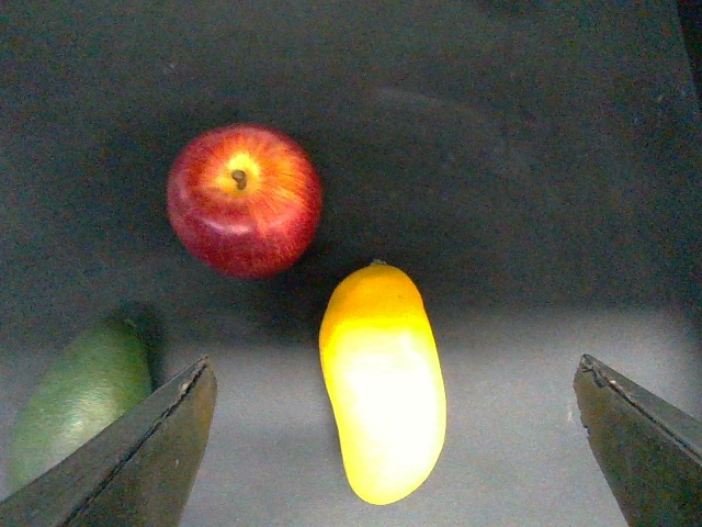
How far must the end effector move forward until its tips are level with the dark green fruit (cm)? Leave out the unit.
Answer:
6.4
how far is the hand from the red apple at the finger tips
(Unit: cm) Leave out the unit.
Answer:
14.1
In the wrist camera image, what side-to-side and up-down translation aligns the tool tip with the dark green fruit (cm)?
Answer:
left 13.1 and down 7.7
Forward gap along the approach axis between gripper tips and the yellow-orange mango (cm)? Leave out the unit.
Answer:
7.2
